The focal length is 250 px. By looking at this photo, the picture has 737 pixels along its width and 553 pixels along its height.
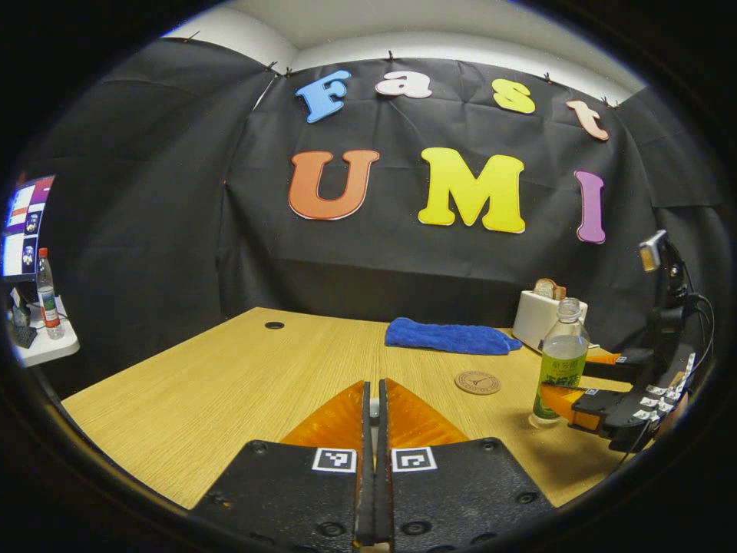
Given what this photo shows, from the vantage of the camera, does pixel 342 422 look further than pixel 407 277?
No

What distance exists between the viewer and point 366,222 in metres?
0.74

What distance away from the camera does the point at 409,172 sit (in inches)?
28.38

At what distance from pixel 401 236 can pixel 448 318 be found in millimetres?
316

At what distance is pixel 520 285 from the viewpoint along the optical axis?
2.129ft

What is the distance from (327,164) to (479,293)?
70.2 cm

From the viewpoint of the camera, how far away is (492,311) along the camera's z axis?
68.6cm

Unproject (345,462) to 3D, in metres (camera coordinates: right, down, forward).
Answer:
(-0.009, 0.071, 0.060)

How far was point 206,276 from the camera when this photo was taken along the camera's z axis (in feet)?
2.43

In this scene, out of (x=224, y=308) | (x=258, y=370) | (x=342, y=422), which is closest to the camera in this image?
(x=342, y=422)

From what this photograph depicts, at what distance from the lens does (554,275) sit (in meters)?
0.62

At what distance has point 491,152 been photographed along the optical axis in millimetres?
659

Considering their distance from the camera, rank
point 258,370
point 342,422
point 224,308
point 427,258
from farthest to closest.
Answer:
point 224,308
point 427,258
point 258,370
point 342,422

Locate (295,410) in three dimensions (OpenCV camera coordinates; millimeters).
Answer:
(-100, 204, 275)

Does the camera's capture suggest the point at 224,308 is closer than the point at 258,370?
No

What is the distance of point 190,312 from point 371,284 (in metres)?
0.64

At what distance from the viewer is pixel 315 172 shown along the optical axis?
78.4cm

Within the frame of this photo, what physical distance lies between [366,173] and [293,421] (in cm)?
78.4

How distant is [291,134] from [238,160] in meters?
0.24

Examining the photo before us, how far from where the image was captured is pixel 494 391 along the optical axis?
33.3 centimetres

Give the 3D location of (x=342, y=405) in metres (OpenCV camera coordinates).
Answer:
(-0.014, 0.079, 0.115)

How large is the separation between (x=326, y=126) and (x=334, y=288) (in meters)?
0.72

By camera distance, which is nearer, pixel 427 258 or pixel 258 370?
pixel 258 370
